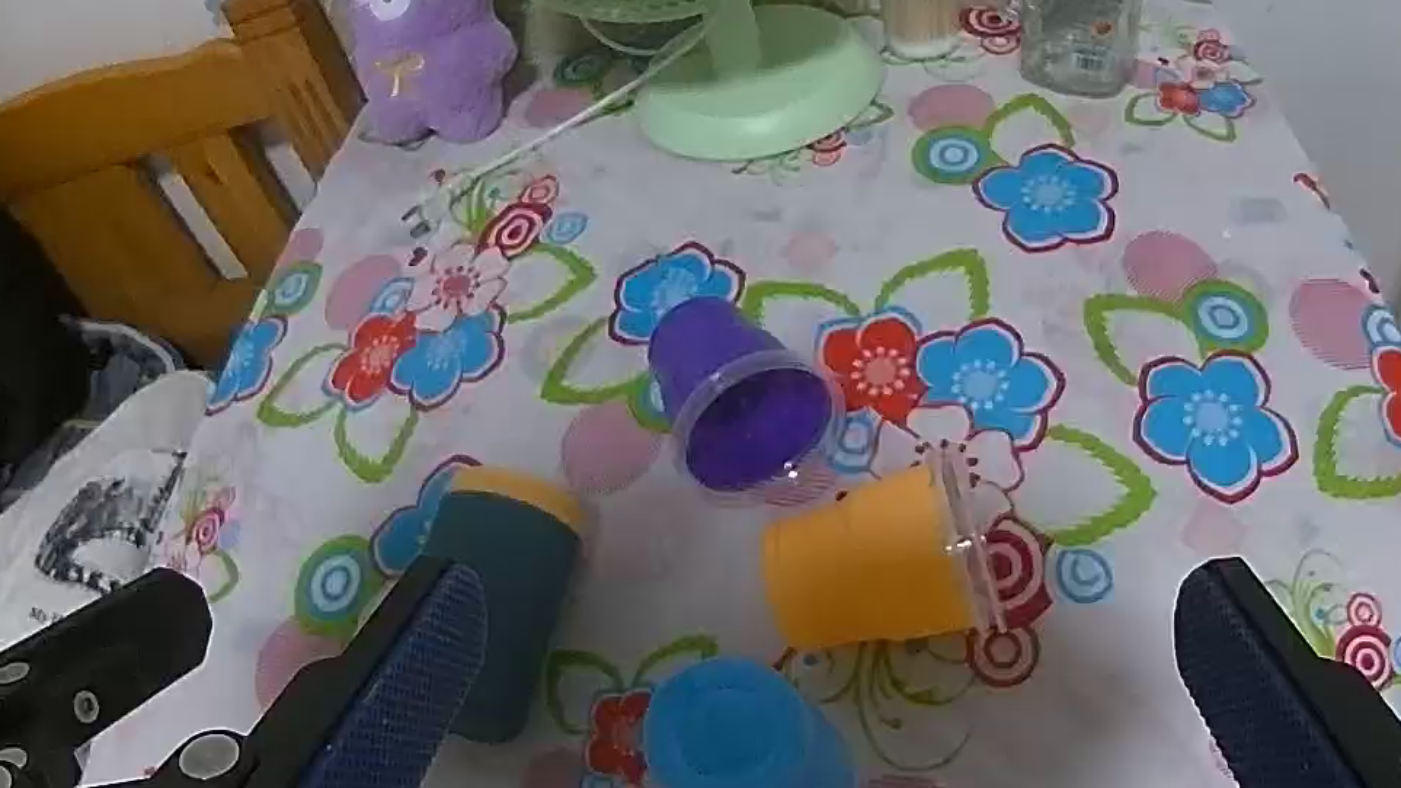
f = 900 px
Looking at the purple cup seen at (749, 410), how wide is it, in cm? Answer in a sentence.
The real-world width of the purple cup seen at (749, 410) is close to 6.4 cm.

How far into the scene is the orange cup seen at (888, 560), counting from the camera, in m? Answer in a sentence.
Measured from the camera, the orange cup seen at (888, 560) is 0.309 m away.

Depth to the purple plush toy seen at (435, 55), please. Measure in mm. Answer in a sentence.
The purple plush toy seen at (435, 55) has a depth from the camera of 584 mm.

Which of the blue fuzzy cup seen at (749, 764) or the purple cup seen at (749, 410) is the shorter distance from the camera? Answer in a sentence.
Comparing the blue fuzzy cup seen at (749, 764) and the purple cup seen at (749, 410), the smaller distance from the camera belongs to the blue fuzzy cup.

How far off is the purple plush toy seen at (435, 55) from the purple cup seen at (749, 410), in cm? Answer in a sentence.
From the purple cup seen at (749, 410) to the purple plush toy seen at (435, 55) it is 38.8 cm.

